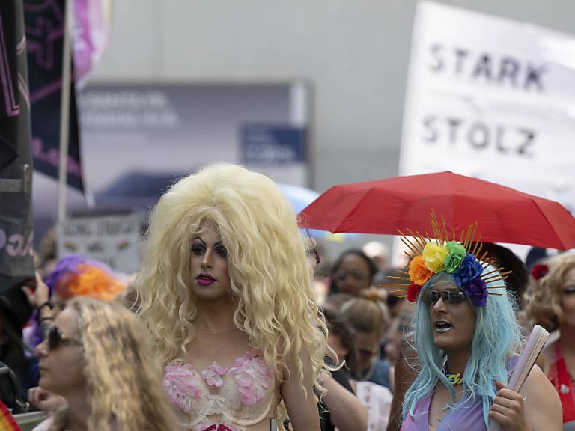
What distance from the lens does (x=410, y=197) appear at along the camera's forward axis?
10677 millimetres

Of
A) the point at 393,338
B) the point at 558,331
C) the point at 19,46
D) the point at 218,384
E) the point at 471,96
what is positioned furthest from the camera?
the point at 471,96

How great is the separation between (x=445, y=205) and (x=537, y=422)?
8.23ft

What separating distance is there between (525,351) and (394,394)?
2.42m

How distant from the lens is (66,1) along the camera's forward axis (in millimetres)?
16961

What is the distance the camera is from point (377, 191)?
35.6 feet

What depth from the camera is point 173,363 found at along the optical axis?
27.3 feet

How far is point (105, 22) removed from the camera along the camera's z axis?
2484cm

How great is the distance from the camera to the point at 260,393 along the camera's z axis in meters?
8.23

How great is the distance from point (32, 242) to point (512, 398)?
288cm

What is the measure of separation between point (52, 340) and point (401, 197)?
15.6ft

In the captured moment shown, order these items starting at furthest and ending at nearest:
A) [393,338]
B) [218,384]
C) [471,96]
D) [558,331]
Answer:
[471,96], [393,338], [558,331], [218,384]

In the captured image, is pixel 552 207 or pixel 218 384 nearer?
pixel 218 384

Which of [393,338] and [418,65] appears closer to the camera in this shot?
[393,338]

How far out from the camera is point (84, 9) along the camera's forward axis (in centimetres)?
2410

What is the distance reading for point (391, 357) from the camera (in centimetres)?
1723

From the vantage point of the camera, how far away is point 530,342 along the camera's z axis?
7.94 m

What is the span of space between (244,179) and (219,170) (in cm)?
16

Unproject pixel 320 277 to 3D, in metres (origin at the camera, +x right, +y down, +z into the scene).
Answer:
(0.15, 0.28, 10.57)

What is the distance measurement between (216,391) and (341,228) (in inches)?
94.8

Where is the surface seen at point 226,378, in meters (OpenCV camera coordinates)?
(-0.22, 0.58, 8.25)

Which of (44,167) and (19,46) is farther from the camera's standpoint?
(44,167)

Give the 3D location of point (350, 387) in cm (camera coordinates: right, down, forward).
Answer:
(30, 81, 1091)
